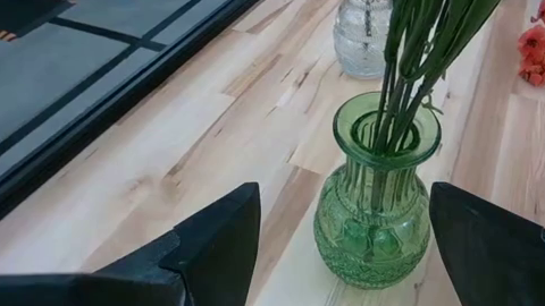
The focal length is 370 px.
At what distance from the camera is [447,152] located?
1.060 feet

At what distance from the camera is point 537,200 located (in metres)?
0.281

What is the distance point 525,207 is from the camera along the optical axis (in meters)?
0.277

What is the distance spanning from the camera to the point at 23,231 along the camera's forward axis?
12.85 inches

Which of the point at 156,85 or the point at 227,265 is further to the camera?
the point at 156,85

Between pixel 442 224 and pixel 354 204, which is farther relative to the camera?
pixel 354 204

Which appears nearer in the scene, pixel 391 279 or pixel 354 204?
pixel 354 204

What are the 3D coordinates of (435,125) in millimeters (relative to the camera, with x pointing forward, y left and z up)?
(166, -77, 13)

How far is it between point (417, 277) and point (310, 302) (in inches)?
3.06

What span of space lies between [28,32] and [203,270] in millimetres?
2714

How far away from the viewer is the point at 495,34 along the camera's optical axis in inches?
17.01

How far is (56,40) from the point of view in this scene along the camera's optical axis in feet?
7.177

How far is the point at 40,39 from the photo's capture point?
7.260 feet

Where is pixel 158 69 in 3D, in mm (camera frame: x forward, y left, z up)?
(434, 129, 96)

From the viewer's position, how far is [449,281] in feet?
0.821

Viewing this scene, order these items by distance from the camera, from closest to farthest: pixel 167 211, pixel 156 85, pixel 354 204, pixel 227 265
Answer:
pixel 227 265 < pixel 354 204 < pixel 167 211 < pixel 156 85

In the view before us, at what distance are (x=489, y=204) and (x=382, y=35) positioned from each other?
1.034 feet

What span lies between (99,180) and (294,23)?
31.0 cm

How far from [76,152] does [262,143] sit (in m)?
0.180

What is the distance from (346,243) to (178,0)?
8.117ft

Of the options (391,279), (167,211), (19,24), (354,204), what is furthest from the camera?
(19,24)

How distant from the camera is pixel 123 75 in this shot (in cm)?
189.9

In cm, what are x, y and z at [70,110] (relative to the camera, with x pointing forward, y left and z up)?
(176.6, 91.1, 19.6)
